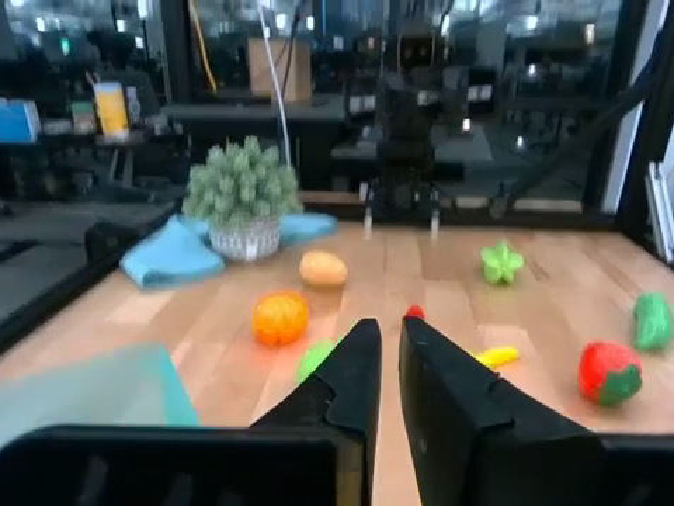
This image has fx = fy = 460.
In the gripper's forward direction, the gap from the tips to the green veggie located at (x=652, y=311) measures 28.7 cm.
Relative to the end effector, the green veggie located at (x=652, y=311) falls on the right.
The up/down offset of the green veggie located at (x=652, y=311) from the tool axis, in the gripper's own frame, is 13.7 cm down.
